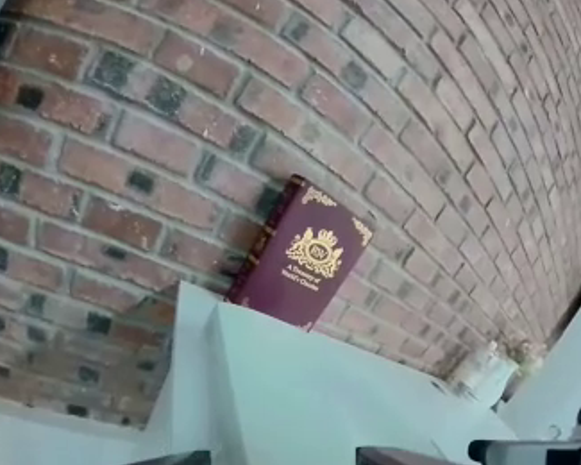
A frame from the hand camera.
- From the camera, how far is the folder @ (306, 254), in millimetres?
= 401
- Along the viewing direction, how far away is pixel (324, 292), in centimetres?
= 43.2
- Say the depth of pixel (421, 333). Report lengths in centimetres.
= 63.6
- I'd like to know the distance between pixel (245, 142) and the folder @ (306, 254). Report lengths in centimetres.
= 18.0
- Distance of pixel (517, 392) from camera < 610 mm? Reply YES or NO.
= NO
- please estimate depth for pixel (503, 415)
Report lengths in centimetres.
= 92.1
